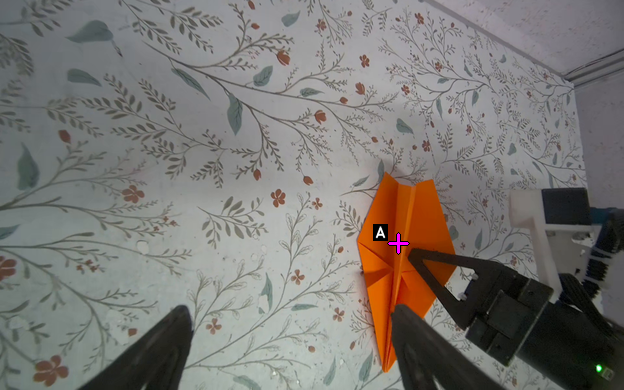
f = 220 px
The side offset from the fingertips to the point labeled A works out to 13 cm right.
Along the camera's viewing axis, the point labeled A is 25 cm out.
